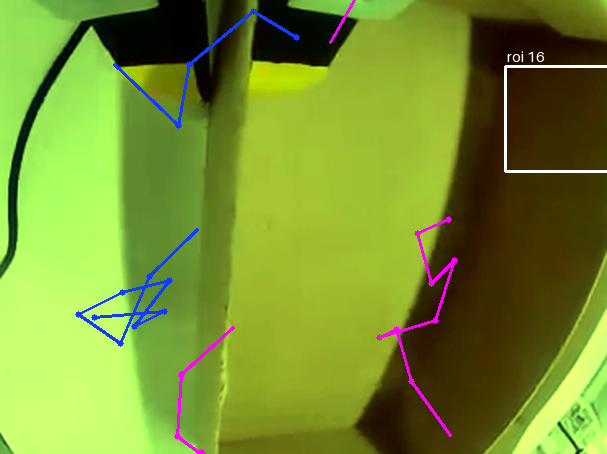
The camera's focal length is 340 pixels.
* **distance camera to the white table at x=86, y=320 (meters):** 0.14
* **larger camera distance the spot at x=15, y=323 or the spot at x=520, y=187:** spot at x=520, y=187
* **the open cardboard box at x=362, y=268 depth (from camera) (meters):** 0.17
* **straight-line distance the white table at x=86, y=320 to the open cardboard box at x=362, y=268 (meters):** 0.14
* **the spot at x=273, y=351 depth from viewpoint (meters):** 0.18
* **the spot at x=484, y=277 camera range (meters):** 0.18
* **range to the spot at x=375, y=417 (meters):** 0.24
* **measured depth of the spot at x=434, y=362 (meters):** 0.21
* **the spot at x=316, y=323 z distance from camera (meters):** 0.18
